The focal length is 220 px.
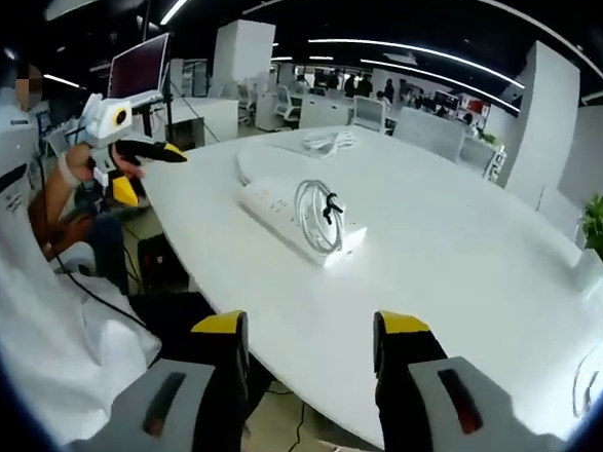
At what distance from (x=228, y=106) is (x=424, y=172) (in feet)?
6.445

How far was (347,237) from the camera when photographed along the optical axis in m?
0.287

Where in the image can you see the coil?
(318, 216)

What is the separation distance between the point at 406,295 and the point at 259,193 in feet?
0.880

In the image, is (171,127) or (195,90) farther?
(195,90)

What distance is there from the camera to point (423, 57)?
304.7cm

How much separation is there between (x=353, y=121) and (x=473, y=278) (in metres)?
2.736

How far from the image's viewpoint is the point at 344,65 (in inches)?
158.68

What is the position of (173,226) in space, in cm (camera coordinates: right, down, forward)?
(-20.3, 0.2, 30.1)

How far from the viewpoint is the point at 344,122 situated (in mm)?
2610

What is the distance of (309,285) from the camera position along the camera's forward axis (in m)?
0.246

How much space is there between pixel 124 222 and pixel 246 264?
1.794 m

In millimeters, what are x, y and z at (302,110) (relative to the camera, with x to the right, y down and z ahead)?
(2, -1719, 2917)

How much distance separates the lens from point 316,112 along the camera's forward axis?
278.6cm

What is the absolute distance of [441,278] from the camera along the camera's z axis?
0.262m

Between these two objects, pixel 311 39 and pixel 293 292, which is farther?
pixel 311 39

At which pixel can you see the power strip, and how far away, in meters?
[280, 204], 0.324 meters

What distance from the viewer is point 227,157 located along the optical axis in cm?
54.7

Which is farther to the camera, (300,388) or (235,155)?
(235,155)
